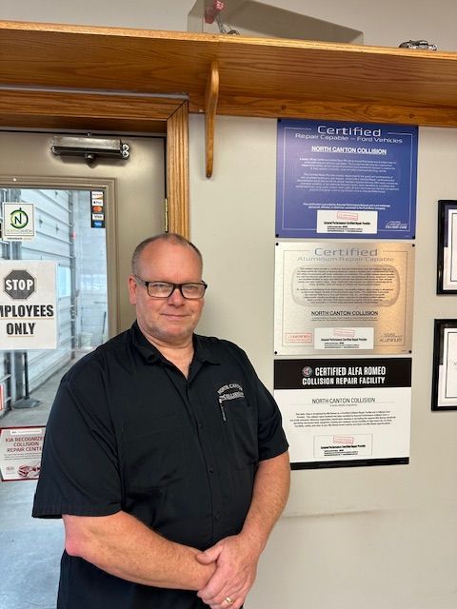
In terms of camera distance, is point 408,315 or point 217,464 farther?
point 408,315

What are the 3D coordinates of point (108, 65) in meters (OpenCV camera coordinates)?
(-0.33, -0.66, 1.14)

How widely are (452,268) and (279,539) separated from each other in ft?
3.86

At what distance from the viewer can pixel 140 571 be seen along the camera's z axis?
2.92 feet

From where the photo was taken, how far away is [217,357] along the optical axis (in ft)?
3.86

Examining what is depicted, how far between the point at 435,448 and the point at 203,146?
4.58 feet

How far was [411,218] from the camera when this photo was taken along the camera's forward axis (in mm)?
1494

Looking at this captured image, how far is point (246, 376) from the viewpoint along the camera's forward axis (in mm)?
1191

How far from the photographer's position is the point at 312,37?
4.26 feet

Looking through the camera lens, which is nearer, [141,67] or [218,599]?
[218,599]

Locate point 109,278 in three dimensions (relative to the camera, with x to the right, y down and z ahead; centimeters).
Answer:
(-42, -9, 147)

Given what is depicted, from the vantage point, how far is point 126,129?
1421 mm

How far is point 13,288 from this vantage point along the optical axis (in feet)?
4.63

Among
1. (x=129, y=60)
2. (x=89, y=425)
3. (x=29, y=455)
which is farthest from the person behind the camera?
(x=29, y=455)

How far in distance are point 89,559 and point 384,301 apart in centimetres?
120

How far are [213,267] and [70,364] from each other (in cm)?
62

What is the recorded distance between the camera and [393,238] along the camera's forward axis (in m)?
1.49

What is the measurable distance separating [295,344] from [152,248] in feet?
2.16

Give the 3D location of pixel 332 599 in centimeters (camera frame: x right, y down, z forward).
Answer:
(39, 110, 154)

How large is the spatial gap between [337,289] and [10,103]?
1220mm

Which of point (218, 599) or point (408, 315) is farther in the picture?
point (408, 315)

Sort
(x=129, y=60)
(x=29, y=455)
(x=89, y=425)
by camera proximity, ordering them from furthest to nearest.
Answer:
(x=29, y=455) > (x=129, y=60) > (x=89, y=425)

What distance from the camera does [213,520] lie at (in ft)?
3.29
